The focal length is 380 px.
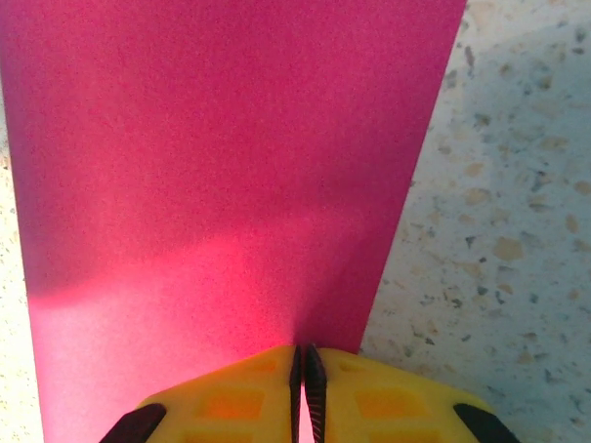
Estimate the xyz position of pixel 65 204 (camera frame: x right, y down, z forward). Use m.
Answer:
(-0.075, -0.006, 0.125)

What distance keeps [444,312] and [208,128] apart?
0.063m

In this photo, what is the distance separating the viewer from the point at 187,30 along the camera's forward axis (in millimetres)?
82

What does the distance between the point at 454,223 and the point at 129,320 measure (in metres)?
0.104

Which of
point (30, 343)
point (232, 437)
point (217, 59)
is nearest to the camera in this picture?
point (232, 437)

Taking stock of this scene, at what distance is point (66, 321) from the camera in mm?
145

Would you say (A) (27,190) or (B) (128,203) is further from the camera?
(A) (27,190)

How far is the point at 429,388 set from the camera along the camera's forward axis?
67mm

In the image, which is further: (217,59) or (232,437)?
(217,59)

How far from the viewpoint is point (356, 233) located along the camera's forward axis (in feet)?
0.248

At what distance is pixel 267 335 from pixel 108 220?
60mm

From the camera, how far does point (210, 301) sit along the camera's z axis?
0.331ft

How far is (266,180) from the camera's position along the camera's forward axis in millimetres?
82

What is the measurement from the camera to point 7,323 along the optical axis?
0.603ft

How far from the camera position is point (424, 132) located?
0.215ft

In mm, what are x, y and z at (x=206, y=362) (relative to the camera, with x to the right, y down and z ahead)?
(-25, 40, 110)

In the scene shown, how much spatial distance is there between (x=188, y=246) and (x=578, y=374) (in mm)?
86
